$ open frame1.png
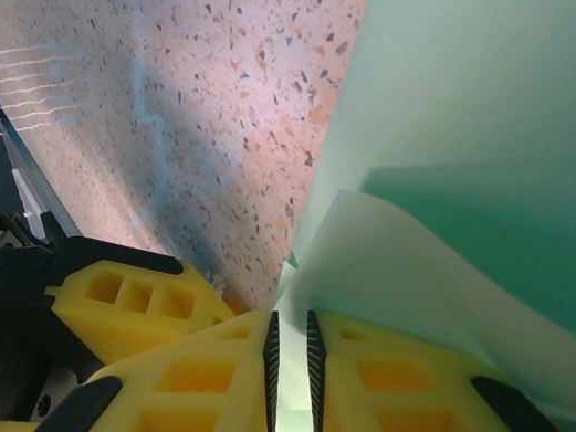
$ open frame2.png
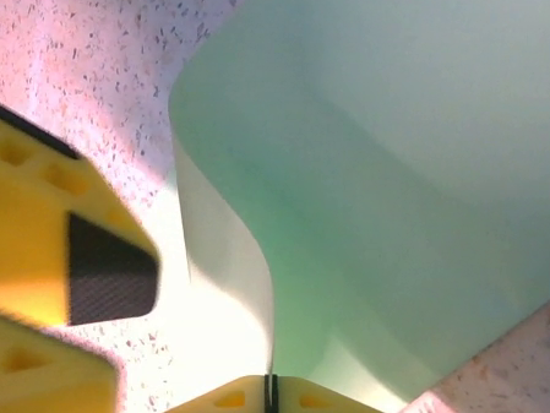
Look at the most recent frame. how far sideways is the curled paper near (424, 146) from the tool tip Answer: 1.2 in to the right
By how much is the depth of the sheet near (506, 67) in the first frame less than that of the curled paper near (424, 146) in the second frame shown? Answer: 1.5 in
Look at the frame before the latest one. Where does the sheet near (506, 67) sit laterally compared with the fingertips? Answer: 1.1 in to the right
